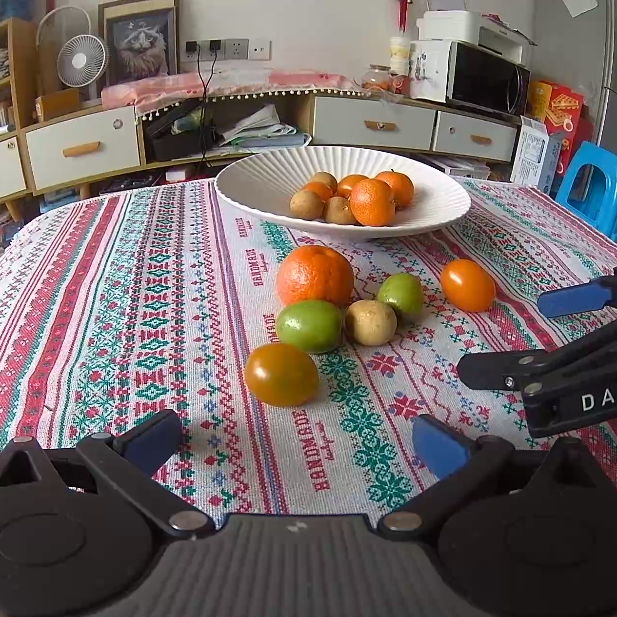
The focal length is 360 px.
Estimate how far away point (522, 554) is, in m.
0.044
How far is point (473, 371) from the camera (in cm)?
15.6
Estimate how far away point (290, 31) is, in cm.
100.4
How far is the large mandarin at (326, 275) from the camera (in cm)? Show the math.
Real size: about 4.3 cm
Opposite edges: (277, 274), (354, 277)
Size in pixels = sqrt((354 - 277)^2 + (277 - 274)^2) = 77 px
Depth = focal length * real size / size in pixels = 360 * 4.3 / 77 = 20.1 cm
